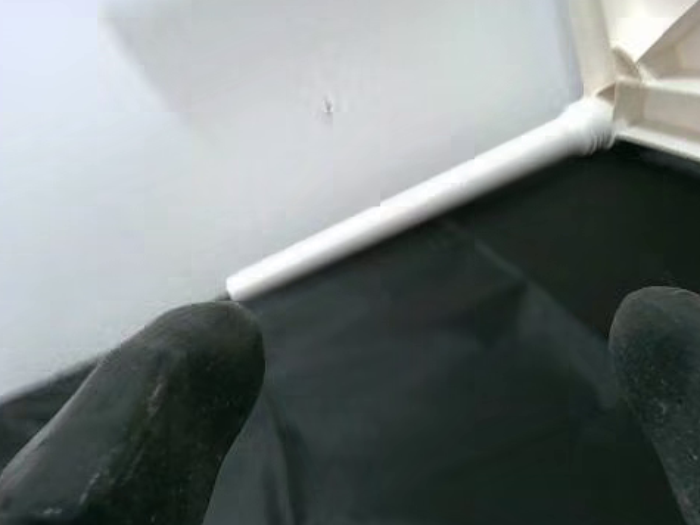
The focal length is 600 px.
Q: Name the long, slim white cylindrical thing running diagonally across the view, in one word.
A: Tube
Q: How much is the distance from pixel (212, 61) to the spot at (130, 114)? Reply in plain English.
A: About 8.3 cm apart.
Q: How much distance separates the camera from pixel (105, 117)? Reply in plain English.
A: I'd estimate 51.7 cm.
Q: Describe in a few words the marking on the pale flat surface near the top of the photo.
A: A small dark mark
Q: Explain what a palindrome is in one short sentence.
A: A palindrome is a word or phrase that reads the same forwards and backwards.
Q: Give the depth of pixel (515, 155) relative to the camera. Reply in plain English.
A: About 50.7 cm from the camera.
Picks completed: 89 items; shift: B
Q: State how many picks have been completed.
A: 89 items have been picked so far.
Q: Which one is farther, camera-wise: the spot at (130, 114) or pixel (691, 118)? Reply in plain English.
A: The spot at (130, 114) is deeper.
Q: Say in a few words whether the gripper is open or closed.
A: It's open
